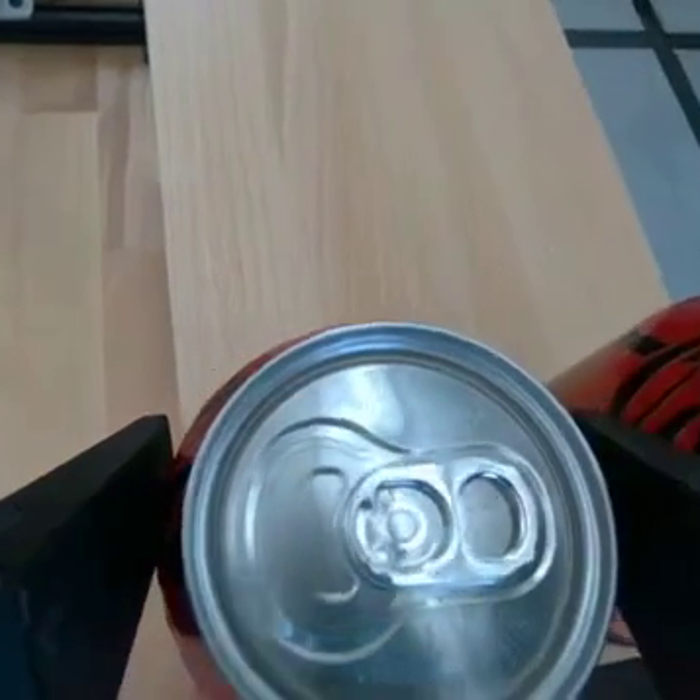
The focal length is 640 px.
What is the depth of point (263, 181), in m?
0.243
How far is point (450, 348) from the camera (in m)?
0.089
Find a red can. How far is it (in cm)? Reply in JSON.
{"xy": [393, 512], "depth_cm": 7.8}
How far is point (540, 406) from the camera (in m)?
0.087
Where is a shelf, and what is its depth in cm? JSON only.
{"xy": [369, 181], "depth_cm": 25.1}
